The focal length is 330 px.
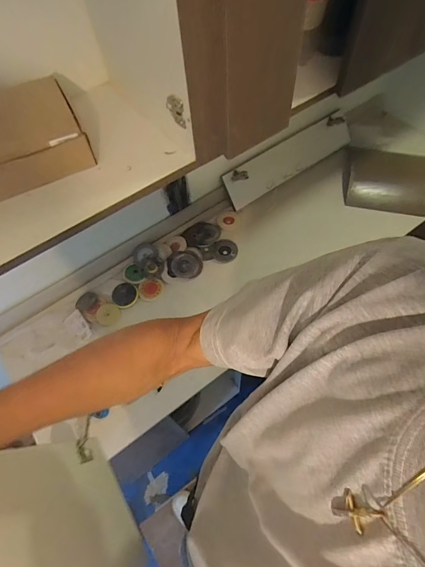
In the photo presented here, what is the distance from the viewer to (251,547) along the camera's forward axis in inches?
11.34

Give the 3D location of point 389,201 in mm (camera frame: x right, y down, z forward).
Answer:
(802, -371, 1497)

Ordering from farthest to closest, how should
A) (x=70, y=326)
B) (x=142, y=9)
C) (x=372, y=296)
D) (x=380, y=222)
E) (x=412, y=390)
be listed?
(x=380, y=222)
(x=70, y=326)
(x=142, y=9)
(x=372, y=296)
(x=412, y=390)

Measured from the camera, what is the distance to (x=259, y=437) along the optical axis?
0.31m

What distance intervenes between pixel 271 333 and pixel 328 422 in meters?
0.09

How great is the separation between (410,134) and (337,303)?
2006 millimetres

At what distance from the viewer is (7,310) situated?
1165mm

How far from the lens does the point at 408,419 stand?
0.565 feet

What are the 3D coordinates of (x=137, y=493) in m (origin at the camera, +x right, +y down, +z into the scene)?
(-0.359, 1.007, 1.588)

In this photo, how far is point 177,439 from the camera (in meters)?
1.64

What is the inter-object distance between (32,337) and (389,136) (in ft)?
6.39

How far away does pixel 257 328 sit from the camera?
284 millimetres

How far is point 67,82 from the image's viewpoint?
716 millimetres

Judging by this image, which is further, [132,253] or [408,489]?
[132,253]

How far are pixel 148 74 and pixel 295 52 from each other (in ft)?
0.97

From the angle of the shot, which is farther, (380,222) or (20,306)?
(380,222)

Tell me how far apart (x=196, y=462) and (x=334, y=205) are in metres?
1.44

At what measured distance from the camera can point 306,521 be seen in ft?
0.76

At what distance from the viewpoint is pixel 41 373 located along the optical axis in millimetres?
266

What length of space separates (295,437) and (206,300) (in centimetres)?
101.0

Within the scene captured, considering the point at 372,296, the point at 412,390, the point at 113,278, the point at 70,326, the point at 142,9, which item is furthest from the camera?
the point at 113,278

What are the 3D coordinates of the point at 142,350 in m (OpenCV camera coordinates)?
(-0.071, 0.068, 0.334)

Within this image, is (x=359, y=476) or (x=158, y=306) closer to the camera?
(x=359, y=476)
